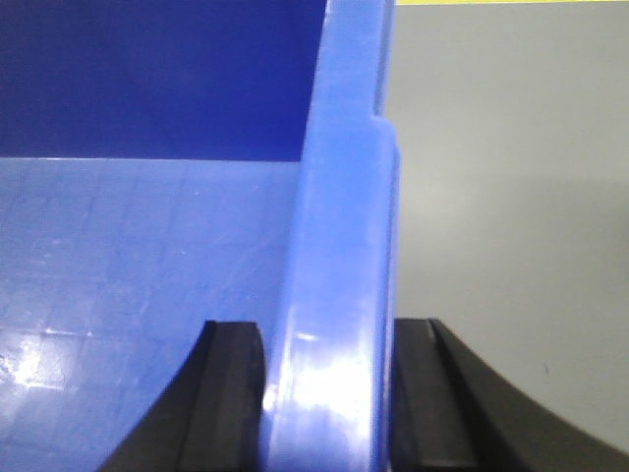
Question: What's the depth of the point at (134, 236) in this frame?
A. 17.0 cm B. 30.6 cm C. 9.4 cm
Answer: B

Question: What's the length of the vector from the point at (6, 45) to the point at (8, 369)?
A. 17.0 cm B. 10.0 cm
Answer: A

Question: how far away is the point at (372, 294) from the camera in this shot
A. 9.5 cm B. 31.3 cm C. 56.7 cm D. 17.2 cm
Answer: A

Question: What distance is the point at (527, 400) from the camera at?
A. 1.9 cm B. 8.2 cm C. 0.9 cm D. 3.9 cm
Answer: B

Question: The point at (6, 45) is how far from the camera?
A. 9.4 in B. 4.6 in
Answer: A

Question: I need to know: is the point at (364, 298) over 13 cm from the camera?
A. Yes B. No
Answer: B

